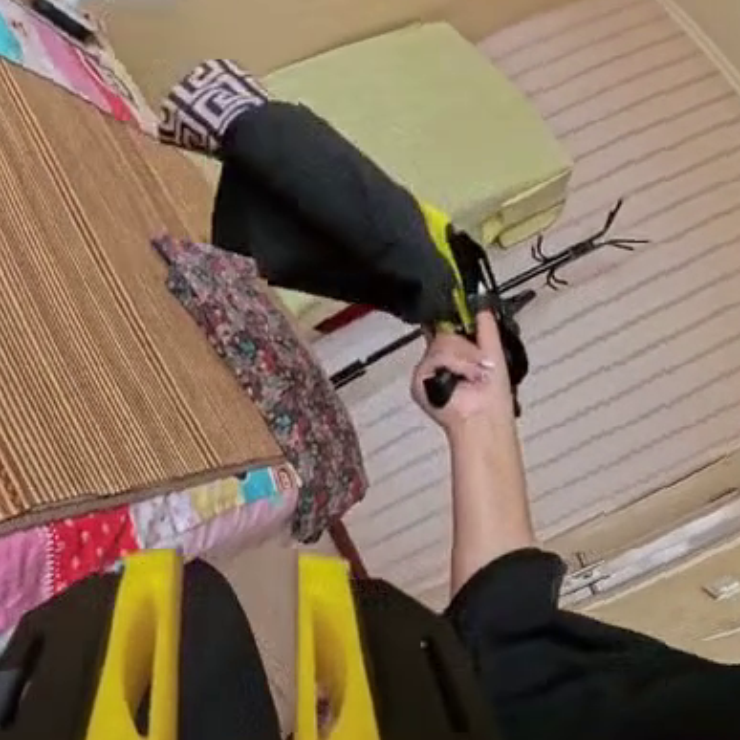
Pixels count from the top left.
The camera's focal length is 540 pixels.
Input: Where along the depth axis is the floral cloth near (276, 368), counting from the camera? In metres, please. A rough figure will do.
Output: 0.95 metres
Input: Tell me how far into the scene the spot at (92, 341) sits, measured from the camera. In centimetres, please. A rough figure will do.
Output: 57 centimetres
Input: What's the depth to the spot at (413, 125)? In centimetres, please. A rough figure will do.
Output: 228 centimetres
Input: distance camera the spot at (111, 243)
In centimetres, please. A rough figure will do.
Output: 76 centimetres
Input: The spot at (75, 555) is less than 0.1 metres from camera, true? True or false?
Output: false
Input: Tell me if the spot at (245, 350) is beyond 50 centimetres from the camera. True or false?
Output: true
